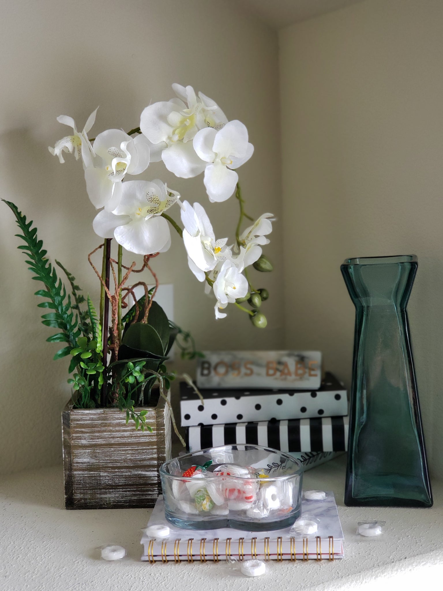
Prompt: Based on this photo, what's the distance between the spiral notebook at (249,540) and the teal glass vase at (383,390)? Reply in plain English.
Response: About 233 millimeters.

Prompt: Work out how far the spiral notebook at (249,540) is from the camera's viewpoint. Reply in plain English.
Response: It's roughly 769 millimeters from the lens.

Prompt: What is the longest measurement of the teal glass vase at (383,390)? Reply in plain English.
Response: I'd say 271 millimeters.

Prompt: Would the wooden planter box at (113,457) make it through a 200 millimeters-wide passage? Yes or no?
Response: yes

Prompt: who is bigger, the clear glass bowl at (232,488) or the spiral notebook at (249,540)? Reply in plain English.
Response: It's the spiral notebook.

